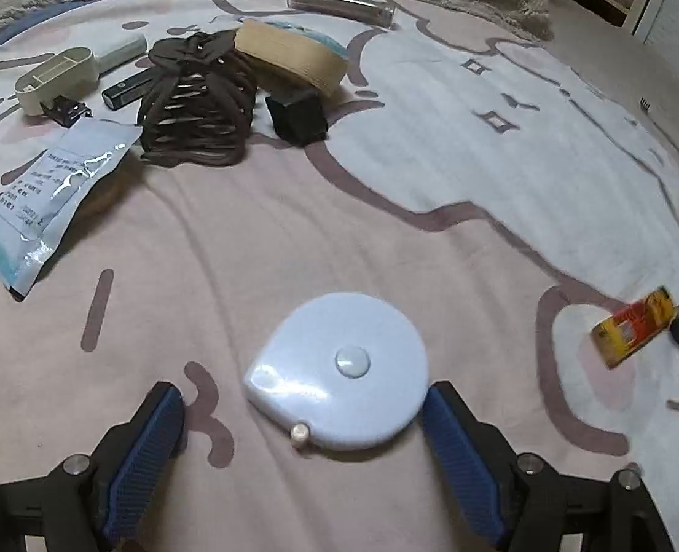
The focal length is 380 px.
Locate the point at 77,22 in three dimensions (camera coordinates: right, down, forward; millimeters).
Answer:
(-245, -254, 239)

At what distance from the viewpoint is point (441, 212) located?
170 millimetres

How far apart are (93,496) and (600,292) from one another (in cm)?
22.0

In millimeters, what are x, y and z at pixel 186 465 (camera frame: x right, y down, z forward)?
(-45, 58, 98)

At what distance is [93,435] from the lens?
0.316 ft

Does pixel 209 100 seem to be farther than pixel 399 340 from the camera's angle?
Yes

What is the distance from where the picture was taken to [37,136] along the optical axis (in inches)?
6.74

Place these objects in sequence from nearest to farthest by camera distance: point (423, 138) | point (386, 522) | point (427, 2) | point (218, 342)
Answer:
point (386, 522) < point (218, 342) < point (423, 138) < point (427, 2)

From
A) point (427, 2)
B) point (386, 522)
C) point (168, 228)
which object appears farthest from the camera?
point (427, 2)

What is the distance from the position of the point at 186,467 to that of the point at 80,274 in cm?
8.9

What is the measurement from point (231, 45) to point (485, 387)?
0.614 feet

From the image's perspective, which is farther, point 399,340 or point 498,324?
point 498,324

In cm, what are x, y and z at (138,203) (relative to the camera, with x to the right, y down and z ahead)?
(-9.0, -3.4, 15.1)

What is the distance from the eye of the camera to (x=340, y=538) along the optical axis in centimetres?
9.3

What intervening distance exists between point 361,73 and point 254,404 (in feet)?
0.73

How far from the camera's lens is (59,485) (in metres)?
0.06

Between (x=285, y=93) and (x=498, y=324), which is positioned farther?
(x=285, y=93)

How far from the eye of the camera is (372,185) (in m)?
0.17

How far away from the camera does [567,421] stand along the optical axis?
12.2cm

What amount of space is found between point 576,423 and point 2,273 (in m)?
0.25

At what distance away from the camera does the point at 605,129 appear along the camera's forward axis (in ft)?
0.89

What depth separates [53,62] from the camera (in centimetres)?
18.2

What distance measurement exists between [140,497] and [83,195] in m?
0.12
